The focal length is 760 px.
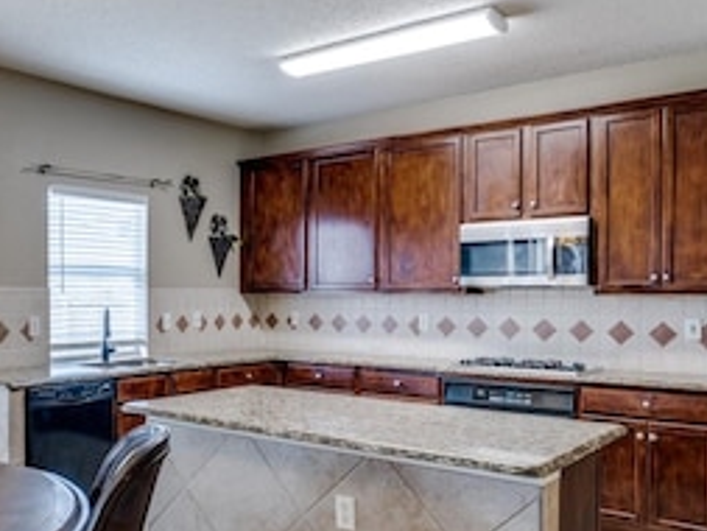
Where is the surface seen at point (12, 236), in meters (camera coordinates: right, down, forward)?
(-2.02, -0.18, 4.21)

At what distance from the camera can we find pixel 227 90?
16.1ft

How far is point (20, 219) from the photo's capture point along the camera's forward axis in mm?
4260

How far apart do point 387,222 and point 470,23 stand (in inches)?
70.7

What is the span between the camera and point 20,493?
1.96 meters

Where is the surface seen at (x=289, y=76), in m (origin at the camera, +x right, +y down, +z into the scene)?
(-0.42, -1.12, 4.64)

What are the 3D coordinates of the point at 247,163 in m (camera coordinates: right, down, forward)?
(-0.88, -0.80, 6.04)

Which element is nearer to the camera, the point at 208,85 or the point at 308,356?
the point at 208,85

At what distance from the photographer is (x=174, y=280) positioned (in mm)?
5477

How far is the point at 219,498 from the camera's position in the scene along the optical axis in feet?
9.11

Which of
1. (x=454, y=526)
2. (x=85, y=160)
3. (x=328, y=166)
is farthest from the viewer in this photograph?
(x=328, y=166)

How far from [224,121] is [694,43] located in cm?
299

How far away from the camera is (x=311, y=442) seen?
2.43 metres

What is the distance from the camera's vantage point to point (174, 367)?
15.1 feet

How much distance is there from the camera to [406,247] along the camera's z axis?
5293 mm

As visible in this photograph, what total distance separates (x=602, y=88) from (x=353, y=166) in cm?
156

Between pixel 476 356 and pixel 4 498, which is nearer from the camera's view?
pixel 4 498

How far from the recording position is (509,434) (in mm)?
2522

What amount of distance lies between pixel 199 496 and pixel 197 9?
2.15m

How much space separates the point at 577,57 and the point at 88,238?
3.06m

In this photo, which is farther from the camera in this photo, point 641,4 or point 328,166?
point 328,166

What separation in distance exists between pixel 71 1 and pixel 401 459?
241 cm

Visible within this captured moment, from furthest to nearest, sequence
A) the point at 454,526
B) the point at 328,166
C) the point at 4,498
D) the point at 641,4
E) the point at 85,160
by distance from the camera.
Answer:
the point at 328,166 > the point at 85,160 > the point at 641,4 > the point at 454,526 > the point at 4,498
